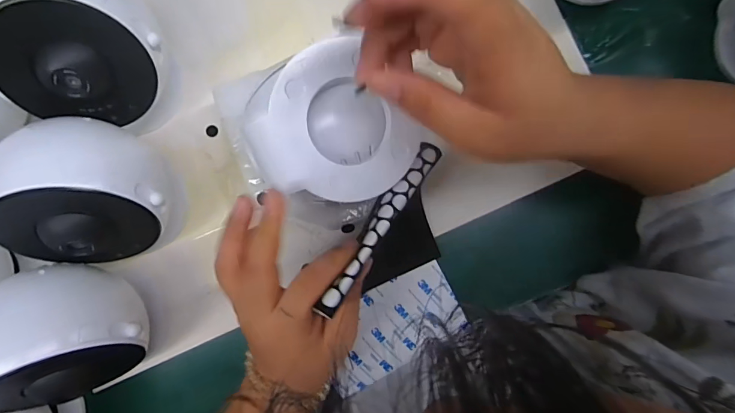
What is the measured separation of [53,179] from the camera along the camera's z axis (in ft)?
0.74

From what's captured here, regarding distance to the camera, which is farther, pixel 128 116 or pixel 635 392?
pixel 128 116

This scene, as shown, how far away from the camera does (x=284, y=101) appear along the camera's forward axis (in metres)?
0.20

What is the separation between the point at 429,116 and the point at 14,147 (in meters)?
0.24

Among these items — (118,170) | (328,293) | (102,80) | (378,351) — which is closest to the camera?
(328,293)

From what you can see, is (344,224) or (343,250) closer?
(343,250)

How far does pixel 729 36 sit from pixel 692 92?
0.560ft

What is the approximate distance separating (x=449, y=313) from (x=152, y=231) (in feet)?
0.78

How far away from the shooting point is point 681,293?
237 mm

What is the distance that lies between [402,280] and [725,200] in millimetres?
210

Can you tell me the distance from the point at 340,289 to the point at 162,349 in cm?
21.8

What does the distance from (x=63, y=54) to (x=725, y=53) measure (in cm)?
50.8

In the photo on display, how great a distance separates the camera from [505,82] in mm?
158

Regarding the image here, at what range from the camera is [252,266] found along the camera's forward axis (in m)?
0.21

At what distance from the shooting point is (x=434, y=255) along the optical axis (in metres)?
0.33

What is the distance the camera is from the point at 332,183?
220 millimetres

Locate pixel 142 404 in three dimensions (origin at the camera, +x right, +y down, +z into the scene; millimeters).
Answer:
(-213, 187, 365)

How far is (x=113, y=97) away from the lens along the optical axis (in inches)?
10.96

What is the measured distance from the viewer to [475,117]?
17.0cm

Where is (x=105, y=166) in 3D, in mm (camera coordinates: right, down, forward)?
(-163, -25, 241)

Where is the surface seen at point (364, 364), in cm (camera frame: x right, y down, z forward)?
(-0.3, 13.2, 33.2)

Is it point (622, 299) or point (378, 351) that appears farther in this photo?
point (378, 351)

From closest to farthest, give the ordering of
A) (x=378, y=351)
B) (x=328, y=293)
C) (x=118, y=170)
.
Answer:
(x=328, y=293) → (x=118, y=170) → (x=378, y=351)
